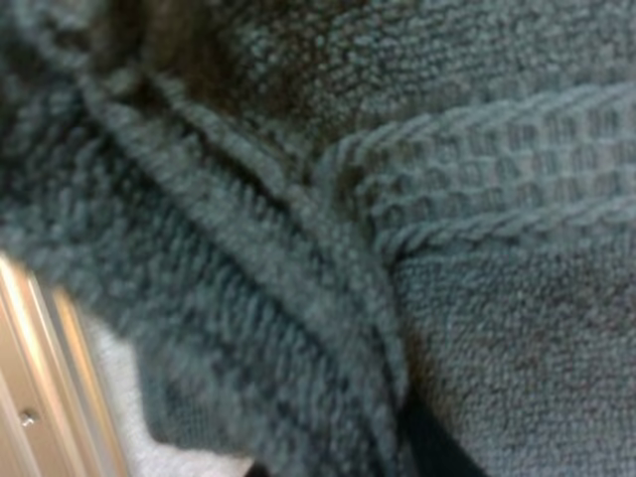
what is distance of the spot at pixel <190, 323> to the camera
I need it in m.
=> 0.099 meters
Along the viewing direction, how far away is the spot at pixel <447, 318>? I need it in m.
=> 0.110 meters
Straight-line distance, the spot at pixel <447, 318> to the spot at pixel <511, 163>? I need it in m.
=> 0.030 meters
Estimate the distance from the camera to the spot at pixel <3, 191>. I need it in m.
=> 0.097 meters
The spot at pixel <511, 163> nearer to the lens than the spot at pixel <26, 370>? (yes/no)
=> yes
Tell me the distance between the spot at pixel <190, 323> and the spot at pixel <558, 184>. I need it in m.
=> 0.065 meters
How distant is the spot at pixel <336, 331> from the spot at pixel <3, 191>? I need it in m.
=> 0.058 meters
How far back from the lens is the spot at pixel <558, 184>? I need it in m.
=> 0.100 meters
